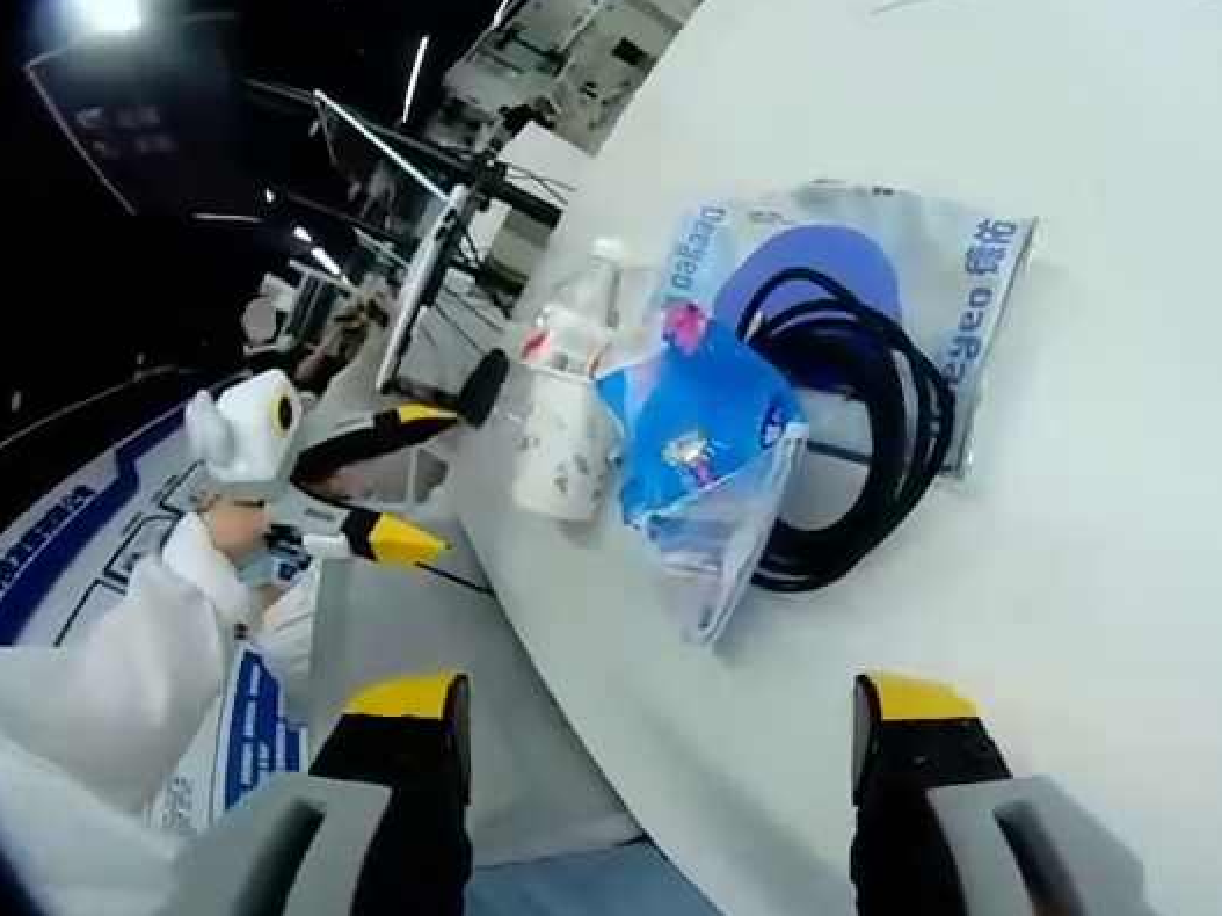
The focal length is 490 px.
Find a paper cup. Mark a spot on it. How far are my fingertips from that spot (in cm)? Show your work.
Where the fingertips would meet: at (689, 660), depth ~ 12.8 cm
Paper cup: at (564, 453), depth ~ 27.1 cm
Ahead = object depth - fingertip depth = 27.1 - 12.8 = 14.3 cm
Right of the fingertips ~ -5.8 cm
Down from the fingertips ~ -5.9 cm
Straight-line distance = sqrt(ahead**2 + right**2 + down**2) = sqrt(14.3**2 + (-5.8)**2 + (-5.9)**2) = 16.5 cm
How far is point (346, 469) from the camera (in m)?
0.335
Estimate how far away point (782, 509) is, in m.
0.199
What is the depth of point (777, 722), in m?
0.167
